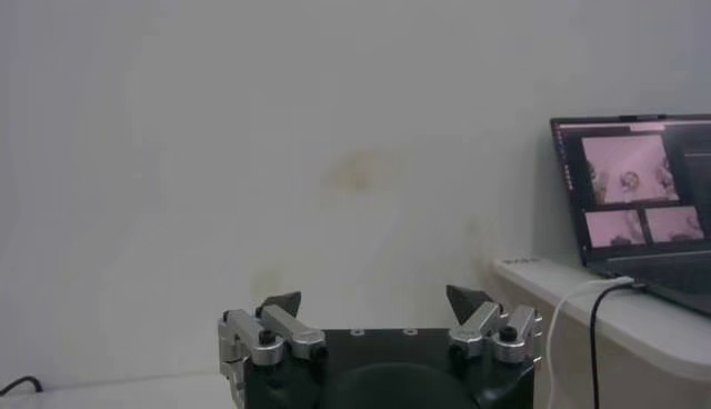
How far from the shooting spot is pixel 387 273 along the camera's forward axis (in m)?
0.620

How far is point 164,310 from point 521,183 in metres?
0.630

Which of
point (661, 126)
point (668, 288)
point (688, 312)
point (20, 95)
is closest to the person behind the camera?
point (688, 312)

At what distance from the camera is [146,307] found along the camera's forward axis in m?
0.575

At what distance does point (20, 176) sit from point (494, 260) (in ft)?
2.491

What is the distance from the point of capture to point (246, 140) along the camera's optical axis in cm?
56.5

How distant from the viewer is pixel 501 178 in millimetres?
630

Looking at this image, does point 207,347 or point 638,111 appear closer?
point 207,347

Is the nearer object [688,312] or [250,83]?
[688,312]

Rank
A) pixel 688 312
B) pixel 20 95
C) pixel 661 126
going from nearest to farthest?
pixel 688 312
pixel 20 95
pixel 661 126

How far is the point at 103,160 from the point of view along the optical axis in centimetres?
54.2

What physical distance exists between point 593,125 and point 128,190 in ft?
2.484

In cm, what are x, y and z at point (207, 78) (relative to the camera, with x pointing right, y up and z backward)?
(-22.7, 20.0, -54.7)

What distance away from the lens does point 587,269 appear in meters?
0.550

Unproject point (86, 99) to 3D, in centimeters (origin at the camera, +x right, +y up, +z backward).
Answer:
(-39.8, 16.3, -52.9)

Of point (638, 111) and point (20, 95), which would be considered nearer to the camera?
point (20, 95)

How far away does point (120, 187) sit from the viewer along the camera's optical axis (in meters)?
0.550

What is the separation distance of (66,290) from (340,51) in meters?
0.562

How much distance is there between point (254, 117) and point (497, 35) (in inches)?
16.49

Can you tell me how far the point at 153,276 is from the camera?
571mm

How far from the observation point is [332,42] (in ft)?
1.856

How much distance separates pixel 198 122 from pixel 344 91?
23.0cm

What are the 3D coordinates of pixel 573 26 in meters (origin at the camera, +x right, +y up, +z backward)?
(0.370, 0.318, -0.622)
